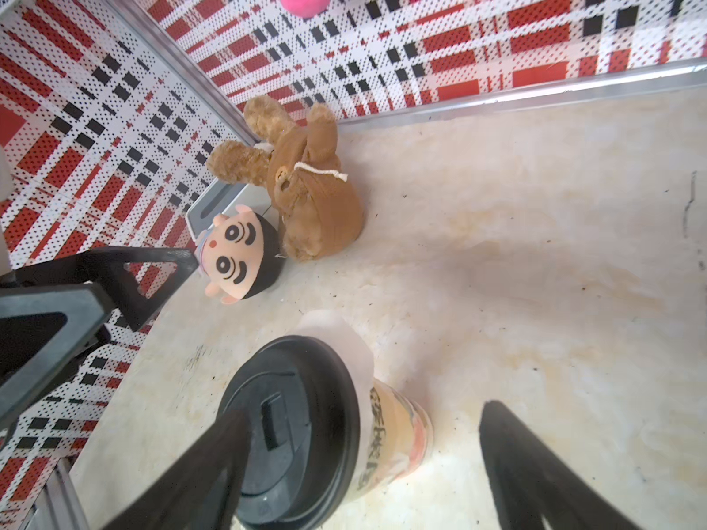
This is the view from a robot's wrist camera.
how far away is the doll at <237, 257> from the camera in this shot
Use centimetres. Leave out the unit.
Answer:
42.3
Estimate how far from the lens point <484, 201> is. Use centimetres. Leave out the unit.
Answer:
35.7
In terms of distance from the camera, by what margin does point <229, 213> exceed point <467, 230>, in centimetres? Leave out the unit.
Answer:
19.1
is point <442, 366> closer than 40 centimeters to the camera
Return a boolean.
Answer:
true
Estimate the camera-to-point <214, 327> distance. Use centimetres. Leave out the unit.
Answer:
51.8
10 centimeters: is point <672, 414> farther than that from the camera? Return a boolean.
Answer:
true
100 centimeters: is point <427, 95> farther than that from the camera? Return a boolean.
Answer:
false
